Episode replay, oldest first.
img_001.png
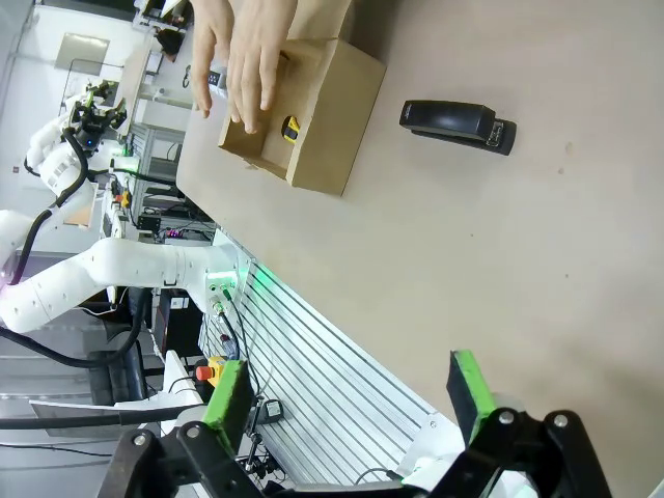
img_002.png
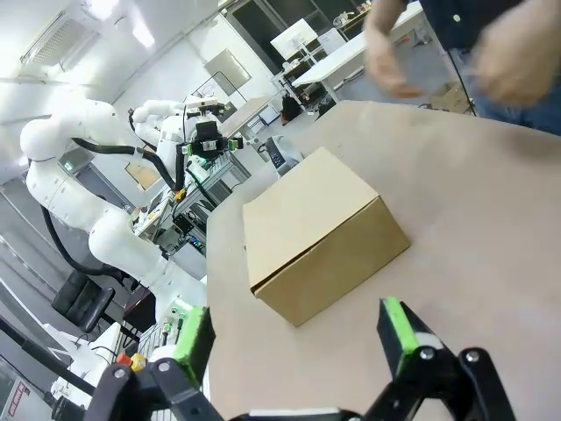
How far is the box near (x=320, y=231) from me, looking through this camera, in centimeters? 35.5 centimeters
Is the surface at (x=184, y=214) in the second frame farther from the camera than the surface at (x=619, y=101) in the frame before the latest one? Yep
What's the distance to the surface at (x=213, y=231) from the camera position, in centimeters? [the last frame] 87.6 centimeters
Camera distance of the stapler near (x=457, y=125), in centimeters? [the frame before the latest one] 30.6 centimeters
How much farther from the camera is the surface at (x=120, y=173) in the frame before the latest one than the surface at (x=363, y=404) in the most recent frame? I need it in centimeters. 172.1 centimeters
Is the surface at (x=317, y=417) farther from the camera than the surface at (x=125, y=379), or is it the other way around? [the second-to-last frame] The surface at (x=125, y=379)
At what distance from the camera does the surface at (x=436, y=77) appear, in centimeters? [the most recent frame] 279.1 centimeters
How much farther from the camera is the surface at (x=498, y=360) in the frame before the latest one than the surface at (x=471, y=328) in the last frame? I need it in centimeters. 7.7 centimeters
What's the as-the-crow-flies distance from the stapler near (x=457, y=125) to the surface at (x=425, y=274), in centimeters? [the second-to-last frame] 15.7 centimeters
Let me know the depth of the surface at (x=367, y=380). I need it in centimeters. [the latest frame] 27.5 centimeters
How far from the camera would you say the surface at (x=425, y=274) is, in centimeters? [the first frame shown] 38.5 centimeters
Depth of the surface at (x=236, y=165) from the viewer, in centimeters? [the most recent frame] 254.4 centimeters
